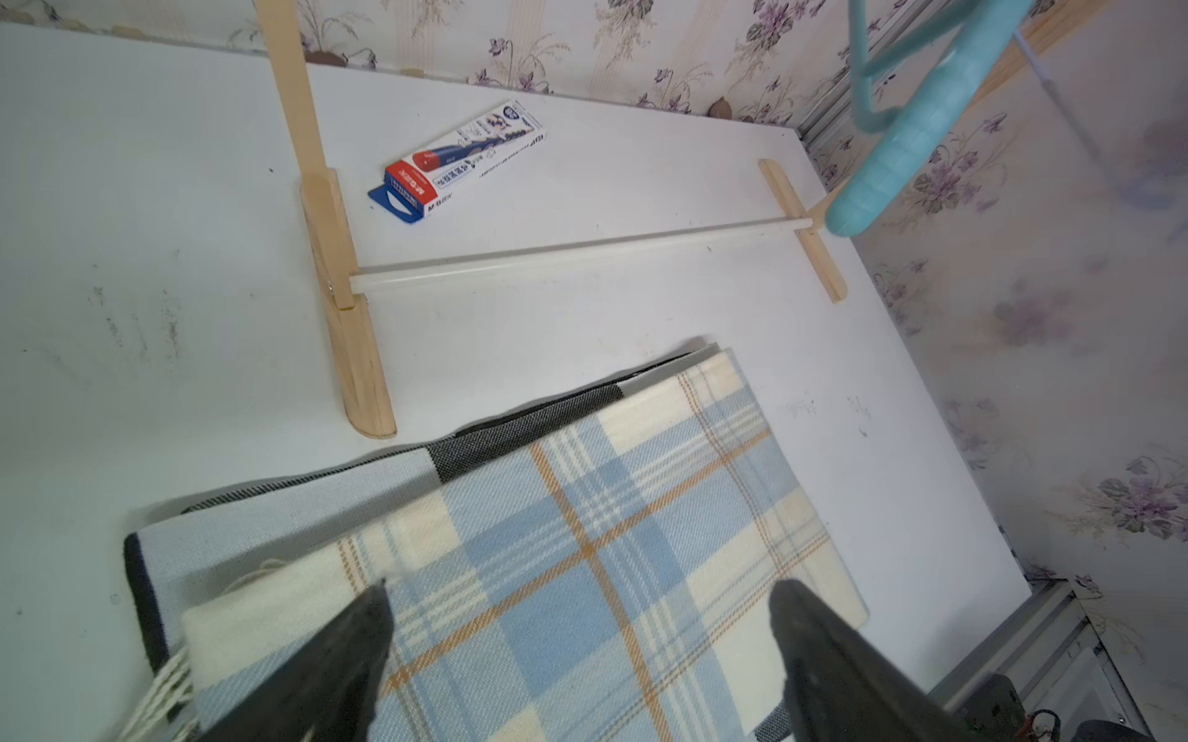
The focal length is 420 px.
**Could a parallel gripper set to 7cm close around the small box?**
Yep.

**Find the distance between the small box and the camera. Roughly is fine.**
38cm.

